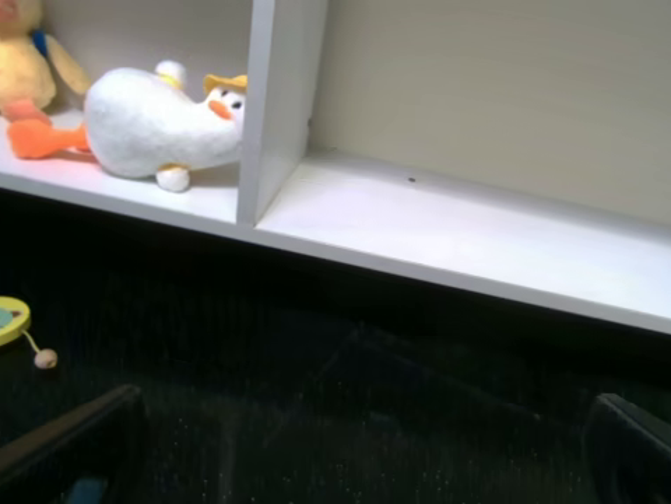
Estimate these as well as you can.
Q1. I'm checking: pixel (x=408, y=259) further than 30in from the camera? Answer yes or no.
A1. no

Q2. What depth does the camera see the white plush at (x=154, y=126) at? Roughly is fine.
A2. Maybe 31cm.

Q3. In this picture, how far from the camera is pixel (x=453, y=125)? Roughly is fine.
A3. 45cm, roughly.

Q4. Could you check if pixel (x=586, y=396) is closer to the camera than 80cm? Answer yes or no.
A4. yes

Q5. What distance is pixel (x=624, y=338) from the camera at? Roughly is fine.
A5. It's about 44cm away.

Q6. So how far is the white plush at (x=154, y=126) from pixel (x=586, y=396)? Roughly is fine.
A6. I'd say 38cm.

